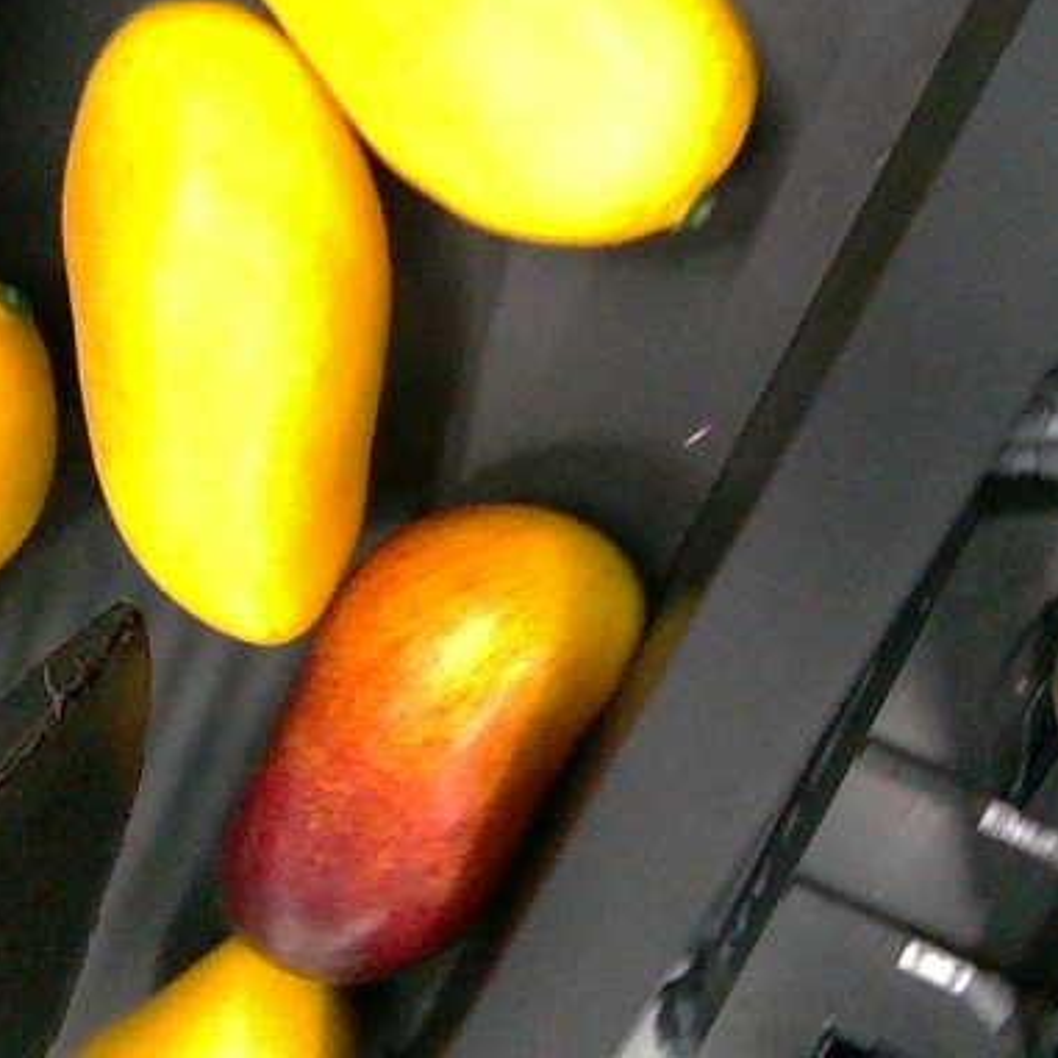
Judging by the image, how wide do you think the mango is? Answer: about 0.060 m
Checking: how far is the mango from my camera right now? Answer: about 0.193 m
Figure out the length of the mango. Answer: about 0.120 m
